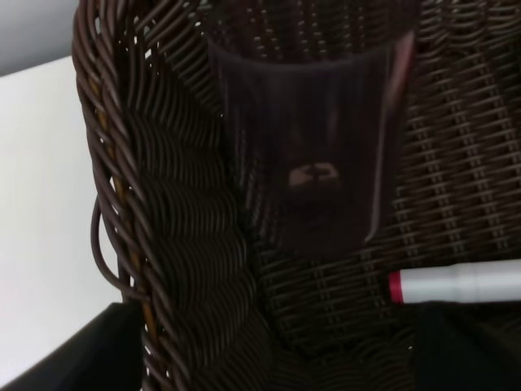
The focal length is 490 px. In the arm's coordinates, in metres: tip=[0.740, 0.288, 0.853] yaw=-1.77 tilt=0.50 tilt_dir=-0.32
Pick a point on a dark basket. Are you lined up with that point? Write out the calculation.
Dark basket: at (301, 326)
Going straight down, the gripper lands at: (256, 282)
Offset right in the picture ≈ 0.022 m
Offset up in the picture ≈ -0.021 m
Picture right, in the arm's axes = (cos(yaw), sin(yaw)) = (cos(-1.77), sin(-1.77)) = (-0.198, -0.980)
Picture up, in the arm's axes = (-sin(yaw), cos(yaw)) = (0.980, -0.198)
Move = offset right × picture right + offset up × picture up = 0.022 × (-0.198, -0.980) + (-0.021) × (0.980, -0.198) = (-0.025, -0.017) m
New position = tip + move = (0.740, 0.288) + (-0.025, -0.017) = (0.715, 0.271) m
Length of the move = √((-0.025)² + (-0.017)²) = 0.030 m
Lined up (within 0.02 m)? 0.030 ≥ 0.02, so no
